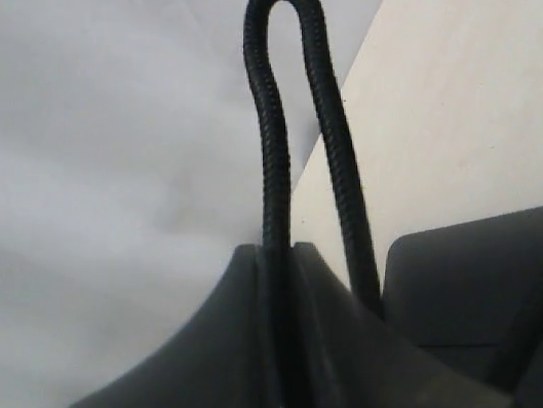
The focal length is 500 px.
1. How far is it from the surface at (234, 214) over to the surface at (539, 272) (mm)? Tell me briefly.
Just about 366 millimetres.
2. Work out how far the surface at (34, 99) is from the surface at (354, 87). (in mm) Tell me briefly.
The distance is about 322 millimetres.
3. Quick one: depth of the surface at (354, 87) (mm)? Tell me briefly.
About 554 millimetres.
